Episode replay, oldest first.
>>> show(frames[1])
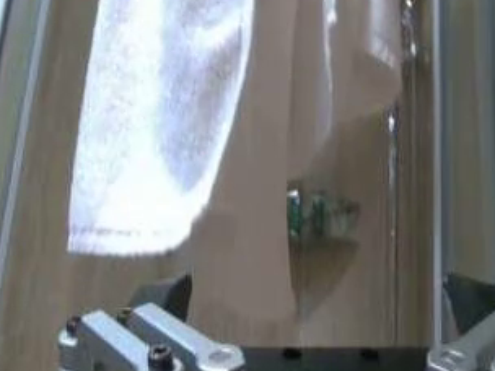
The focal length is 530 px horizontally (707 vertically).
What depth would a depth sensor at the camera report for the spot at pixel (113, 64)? 47.3 cm.
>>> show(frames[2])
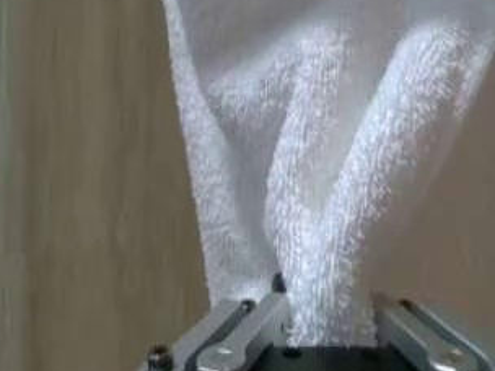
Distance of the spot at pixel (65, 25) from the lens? 91.4 cm.
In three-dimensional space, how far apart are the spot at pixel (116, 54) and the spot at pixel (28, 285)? 32.3 cm.
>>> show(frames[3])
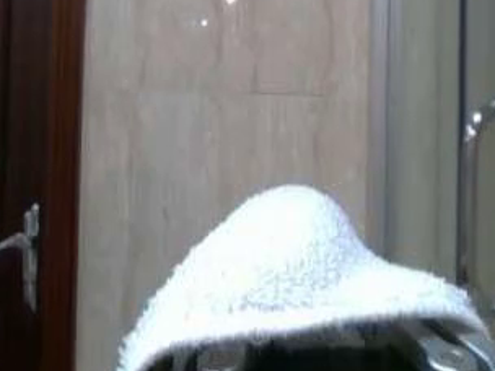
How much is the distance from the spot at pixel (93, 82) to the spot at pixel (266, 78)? 30.9 cm.
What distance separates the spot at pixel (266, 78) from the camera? 94.4 cm.
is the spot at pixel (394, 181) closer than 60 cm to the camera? Nope.
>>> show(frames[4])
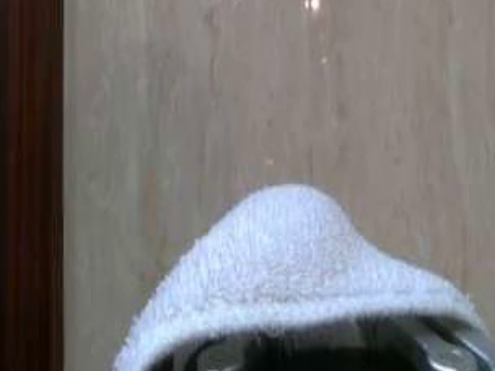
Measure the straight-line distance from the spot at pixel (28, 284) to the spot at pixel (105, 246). 7.4 cm.
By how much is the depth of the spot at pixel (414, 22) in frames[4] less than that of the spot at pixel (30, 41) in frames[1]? 28.5 cm.
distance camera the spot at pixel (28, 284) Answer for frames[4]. 52.5 cm.
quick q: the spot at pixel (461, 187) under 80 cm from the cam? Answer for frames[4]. Yep.
